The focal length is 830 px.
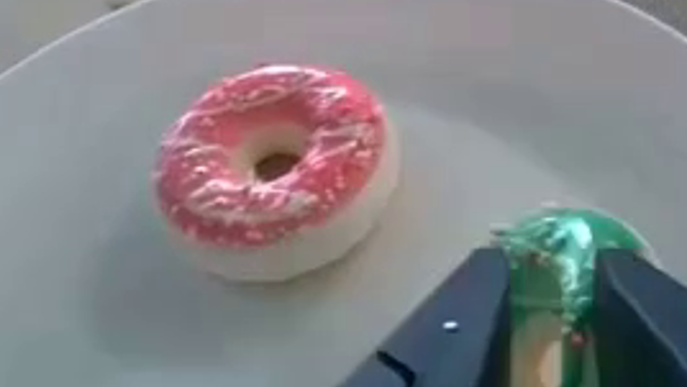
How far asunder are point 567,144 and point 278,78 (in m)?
0.058

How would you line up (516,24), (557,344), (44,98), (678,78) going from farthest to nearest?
(44,98) > (516,24) > (678,78) > (557,344)

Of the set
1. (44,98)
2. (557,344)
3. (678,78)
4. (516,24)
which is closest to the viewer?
(557,344)

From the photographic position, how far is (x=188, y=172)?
15.8 cm

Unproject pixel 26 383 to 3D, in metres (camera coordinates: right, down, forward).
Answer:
(-0.056, 0.034, 0.163)

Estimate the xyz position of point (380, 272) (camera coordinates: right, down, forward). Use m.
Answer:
(0.007, 0.014, 0.154)

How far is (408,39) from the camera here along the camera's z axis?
178mm

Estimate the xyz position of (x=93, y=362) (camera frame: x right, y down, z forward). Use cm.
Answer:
(-4.4, 3.0, 16.2)

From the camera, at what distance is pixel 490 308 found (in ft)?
0.275

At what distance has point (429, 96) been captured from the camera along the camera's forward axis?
0.173 m

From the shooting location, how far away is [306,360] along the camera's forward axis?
14.9 cm

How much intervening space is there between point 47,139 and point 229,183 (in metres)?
0.054

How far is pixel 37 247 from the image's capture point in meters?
0.179

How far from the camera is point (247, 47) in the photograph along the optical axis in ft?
0.621

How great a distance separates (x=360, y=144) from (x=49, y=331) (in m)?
0.068

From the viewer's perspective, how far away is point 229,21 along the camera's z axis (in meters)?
0.191

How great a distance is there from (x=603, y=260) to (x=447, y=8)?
0.091 m

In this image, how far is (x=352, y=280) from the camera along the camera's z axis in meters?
0.155

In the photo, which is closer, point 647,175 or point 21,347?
point 647,175

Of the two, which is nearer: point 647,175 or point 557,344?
point 557,344

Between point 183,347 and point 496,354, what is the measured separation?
0.090m

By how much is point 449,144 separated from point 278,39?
0.048 m

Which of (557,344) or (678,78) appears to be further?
(678,78)
